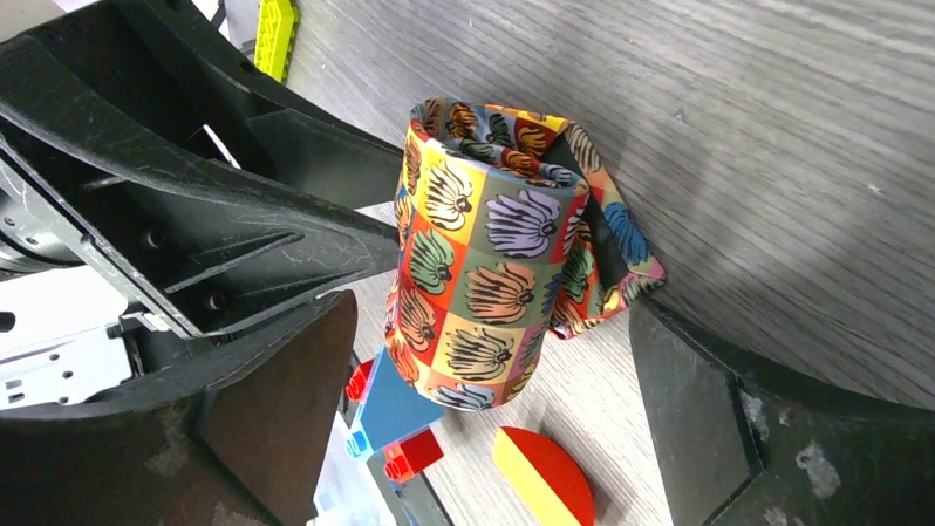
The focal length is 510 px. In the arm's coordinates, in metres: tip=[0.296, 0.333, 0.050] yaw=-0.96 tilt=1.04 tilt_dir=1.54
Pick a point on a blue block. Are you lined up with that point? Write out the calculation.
Blue block: at (395, 414)
Spot straight below the gripper: (489, 303)
Error right in the image: about -0.075 m
Error up in the image: about -0.087 m
Image right, in the arm's axes = (cos(yaw), sin(yaw)) = (cos(-0.96), sin(-0.96)) = (0.574, -0.819)
Image up, in the arm's axes = (-sin(yaw), cos(yaw)) = (0.819, 0.574)
Move = error right * image right + error up * image up = -0.075 * (0.574, -0.819) + (-0.087) * (0.819, 0.574) = (-0.114, 0.011) m
Target = tip + move = (0.296, 0.333) + (-0.114, 0.011) = (0.182, 0.344) m
Distance to move = sqrt((-0.114)^2 + 0.011^2) = 0.115 m
Lined up (within 0.02 m)? 0.115 >= 0.02, so no
